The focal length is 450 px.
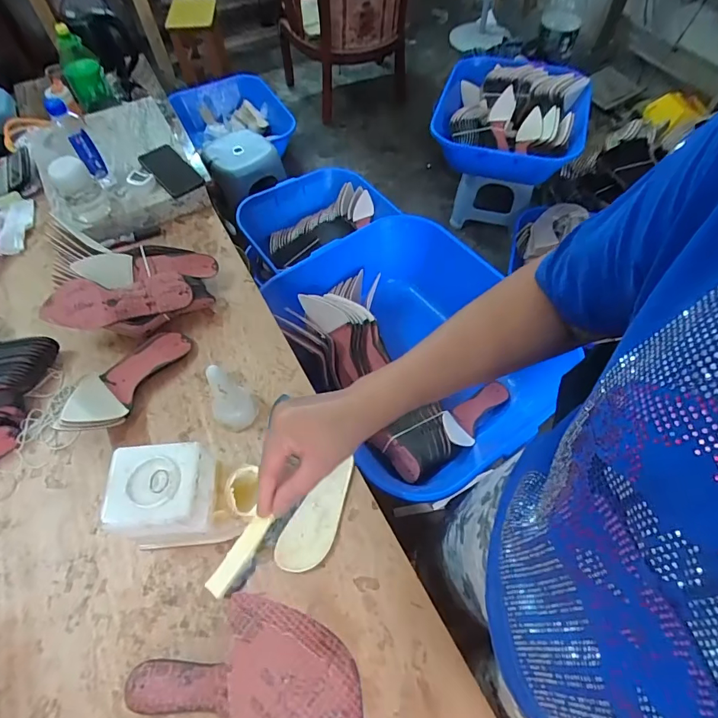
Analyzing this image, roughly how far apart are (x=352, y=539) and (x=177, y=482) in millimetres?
252

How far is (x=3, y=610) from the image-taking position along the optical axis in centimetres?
59.2

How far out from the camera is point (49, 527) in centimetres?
64.3

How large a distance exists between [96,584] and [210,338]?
0.414 meters

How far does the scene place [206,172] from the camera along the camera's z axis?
140.9cm

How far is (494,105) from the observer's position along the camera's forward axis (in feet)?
5.262

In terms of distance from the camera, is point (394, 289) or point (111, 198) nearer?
point (111, 198)

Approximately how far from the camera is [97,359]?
802mm

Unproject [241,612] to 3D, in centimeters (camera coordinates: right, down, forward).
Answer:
(-9.1, 19.6, 34.5)

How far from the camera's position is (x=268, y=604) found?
13.56 inches

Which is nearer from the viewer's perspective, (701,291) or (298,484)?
(701,291)

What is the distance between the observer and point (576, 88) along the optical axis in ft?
5.622

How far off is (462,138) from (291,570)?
5.011 ft

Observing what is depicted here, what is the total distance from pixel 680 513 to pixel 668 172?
0.192m

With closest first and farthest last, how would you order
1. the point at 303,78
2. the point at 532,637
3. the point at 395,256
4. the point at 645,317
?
the point at 645,317
the point at 532,637
the point at 395,256
the point at 303,78

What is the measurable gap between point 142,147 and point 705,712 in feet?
4.065

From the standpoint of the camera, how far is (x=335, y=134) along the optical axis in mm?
2203

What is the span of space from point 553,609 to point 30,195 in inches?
49.51

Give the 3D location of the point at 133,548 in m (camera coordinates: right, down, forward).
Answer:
(-0.317, 0.267, 0.628)

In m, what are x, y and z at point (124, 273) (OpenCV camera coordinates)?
(-0.414, -0.151, 0.788)

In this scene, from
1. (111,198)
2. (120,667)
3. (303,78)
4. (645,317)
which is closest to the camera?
(645,317)

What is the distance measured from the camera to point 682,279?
0.216 m

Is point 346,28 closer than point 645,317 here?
No
